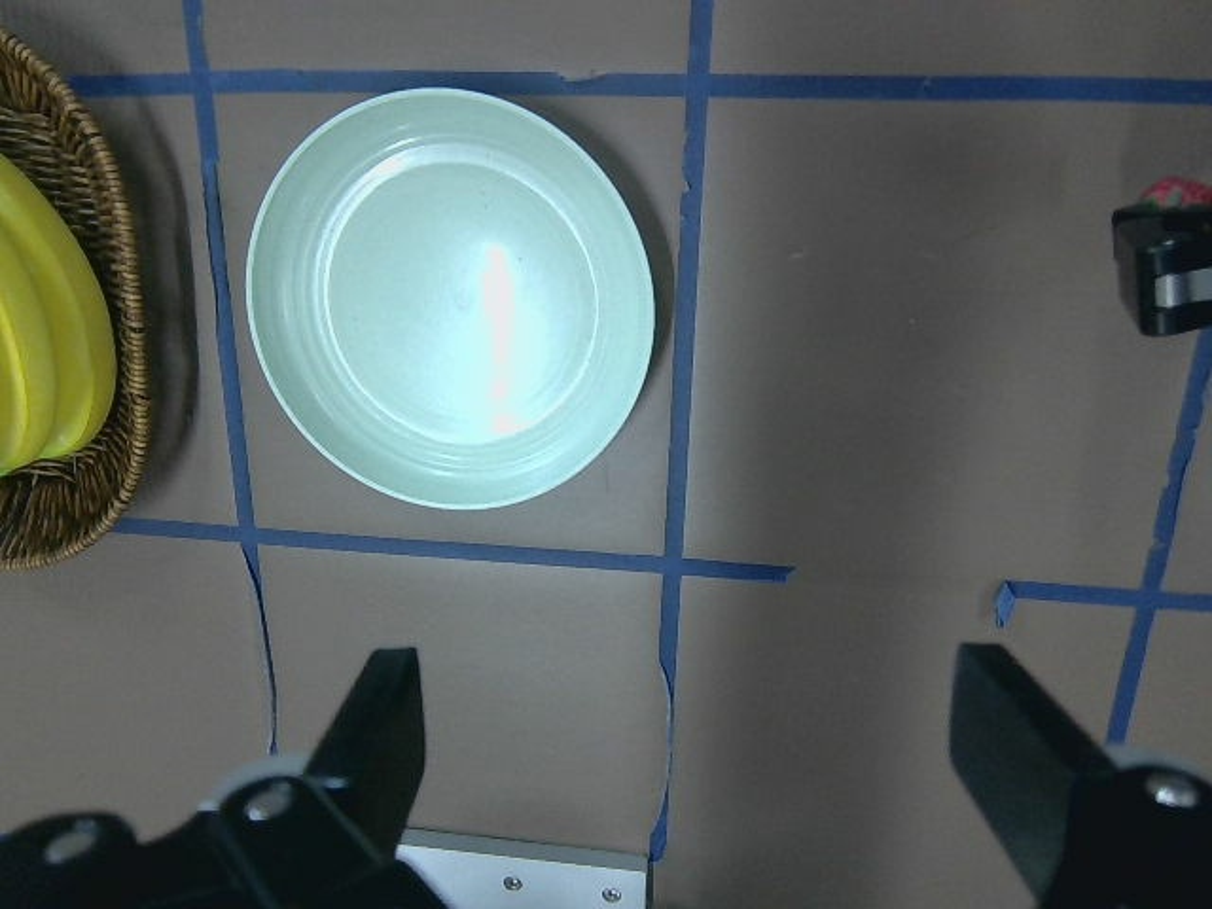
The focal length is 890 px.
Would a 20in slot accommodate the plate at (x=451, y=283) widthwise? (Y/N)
Y
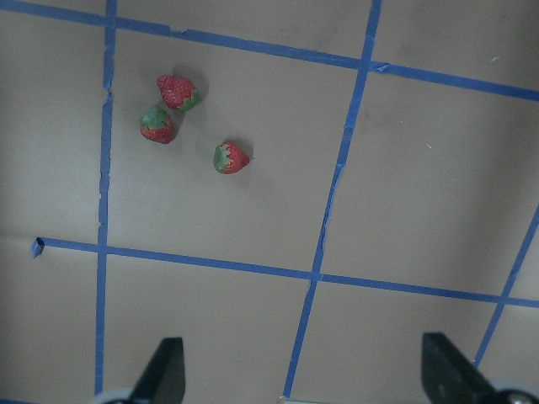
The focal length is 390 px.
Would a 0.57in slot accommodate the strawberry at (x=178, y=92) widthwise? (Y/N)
N
